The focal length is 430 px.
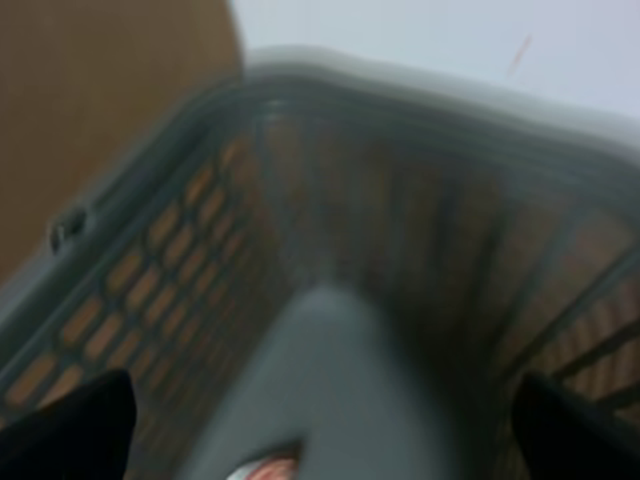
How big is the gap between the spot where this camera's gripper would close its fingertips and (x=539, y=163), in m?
0.20

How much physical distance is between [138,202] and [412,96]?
6.77 inches

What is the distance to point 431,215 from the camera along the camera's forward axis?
306 mm

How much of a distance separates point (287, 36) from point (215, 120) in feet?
0.91

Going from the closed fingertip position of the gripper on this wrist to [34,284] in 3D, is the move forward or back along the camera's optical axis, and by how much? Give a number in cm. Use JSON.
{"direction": "forward", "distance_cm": 10.9}

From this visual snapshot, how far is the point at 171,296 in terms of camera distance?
0.944 ft

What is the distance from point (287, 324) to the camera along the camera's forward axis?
0.43 metres

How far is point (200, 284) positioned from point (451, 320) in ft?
0.73

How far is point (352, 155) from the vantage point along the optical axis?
11.94 inches

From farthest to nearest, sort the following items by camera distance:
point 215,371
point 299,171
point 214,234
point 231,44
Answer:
point 231,44, point 215,371, point 299,171, point 214,234

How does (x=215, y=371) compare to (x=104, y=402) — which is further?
(x=215, y=371)

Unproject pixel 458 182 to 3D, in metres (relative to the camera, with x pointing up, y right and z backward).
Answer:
(0.037, 0.088, -0.275)

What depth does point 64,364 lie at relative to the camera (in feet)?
0.76

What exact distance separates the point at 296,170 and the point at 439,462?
260mm

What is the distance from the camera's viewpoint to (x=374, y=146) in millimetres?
289

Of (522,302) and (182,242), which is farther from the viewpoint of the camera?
(522,302)

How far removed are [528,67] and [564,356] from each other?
0.27 metres

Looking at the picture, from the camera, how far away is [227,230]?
315 mm

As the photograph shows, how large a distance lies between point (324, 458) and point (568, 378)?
202mm

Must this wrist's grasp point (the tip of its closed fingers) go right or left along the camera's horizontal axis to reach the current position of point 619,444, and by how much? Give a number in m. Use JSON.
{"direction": "right", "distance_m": 0.045}

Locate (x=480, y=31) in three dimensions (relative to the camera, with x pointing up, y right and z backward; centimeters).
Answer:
(19.5, 15.0, -40.1)

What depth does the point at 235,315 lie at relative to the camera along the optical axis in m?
0.36

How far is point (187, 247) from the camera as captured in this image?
28.5 cm

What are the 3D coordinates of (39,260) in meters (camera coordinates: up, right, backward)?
(-0.010, -0.137, -0.211)

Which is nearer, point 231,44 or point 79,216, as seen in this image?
point 79,216

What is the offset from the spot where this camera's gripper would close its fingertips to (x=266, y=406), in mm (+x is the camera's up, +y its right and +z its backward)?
(-117, -49, -297)

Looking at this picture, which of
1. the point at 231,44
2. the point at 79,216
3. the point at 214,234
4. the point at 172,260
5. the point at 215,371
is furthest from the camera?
the point at 231,44
